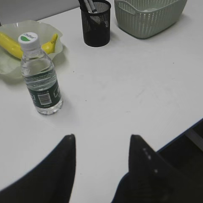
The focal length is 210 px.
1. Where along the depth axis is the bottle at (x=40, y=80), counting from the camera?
The bottle at (x=40, y=80) sits about 364 mm away.
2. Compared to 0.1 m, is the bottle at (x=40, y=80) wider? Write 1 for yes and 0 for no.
0
